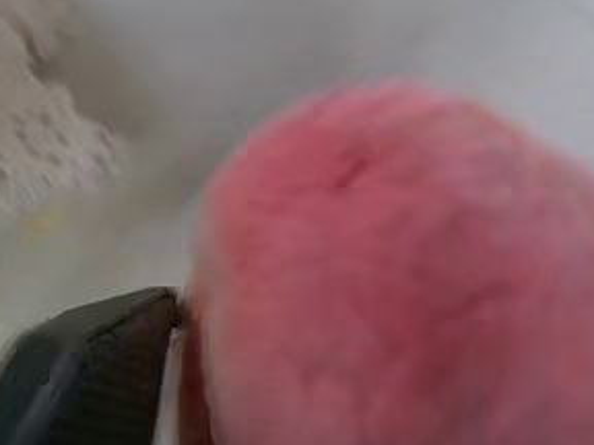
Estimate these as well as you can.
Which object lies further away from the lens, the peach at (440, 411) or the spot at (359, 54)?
spot at (359, 54)

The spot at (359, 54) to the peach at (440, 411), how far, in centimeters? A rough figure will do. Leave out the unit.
12

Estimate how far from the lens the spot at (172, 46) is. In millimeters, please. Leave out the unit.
177

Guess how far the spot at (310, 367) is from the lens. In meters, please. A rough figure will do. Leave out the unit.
0.07

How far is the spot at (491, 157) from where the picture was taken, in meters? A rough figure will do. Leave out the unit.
0.08

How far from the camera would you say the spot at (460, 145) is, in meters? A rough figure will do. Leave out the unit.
0.08

